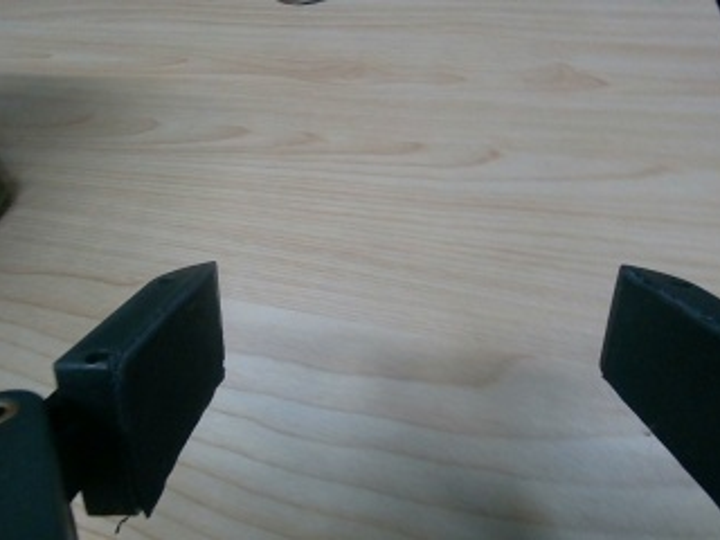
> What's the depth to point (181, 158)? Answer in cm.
22.4 cm, roughly.
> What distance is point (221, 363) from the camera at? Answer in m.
Around 0.092 m.
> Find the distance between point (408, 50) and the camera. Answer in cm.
Estimated at 27.0 cm.
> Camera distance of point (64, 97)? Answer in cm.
The camera is 27.1 cm from point (64, 97).
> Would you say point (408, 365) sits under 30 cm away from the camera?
Yes
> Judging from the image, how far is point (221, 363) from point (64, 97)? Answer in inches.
Around 10.0 in, point to point.
